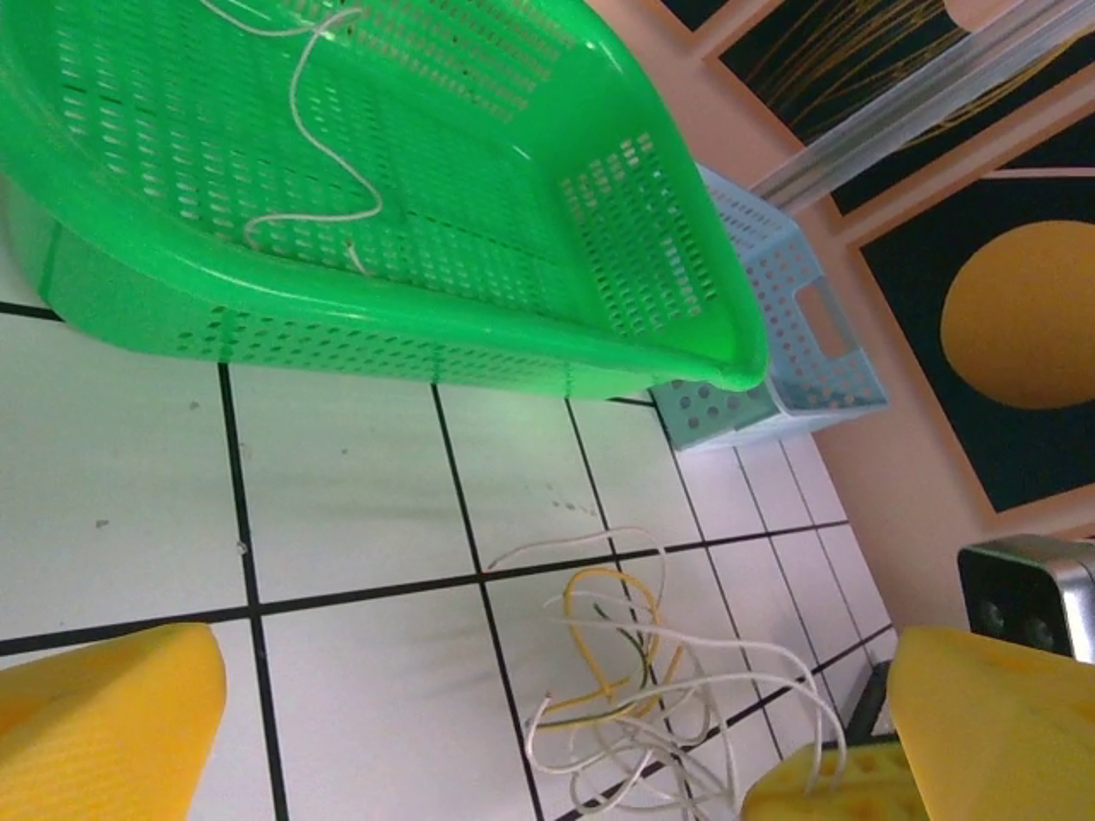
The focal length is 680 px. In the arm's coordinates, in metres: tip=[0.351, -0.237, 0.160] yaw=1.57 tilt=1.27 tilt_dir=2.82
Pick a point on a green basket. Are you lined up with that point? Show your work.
Green basket: at (544, 252)
Going straight down, the gripper lands at: (143, 795)
Error right in the image ≈ 0.129 m
Error up in the image ≈ 0.328 m
Image right, in the arm's axes = (cos(yaw), sin(yaw)) = (cos(1.57), sin(1.57)) = (0.001, 1.000)
Image up, in the arm's axes = (-sin(yaw), cos(yaw)) = (-1.000, 0.001)
Move = error right × image right + error up × image up = 0.129 × (0.001, 1.000) + 0.328 × (-1.000, 0.001) = (-0.328, 0.129) m
Goal = tip + move = (0.351, -0.237) + (-0.328, 0.129) = (0.023, -0.108) m
Distance to move = √((-0.328)² + 0.129²) = 0.352 m
Lined up (within 0.02 m)? 0.352 ≥ 0.02, so no
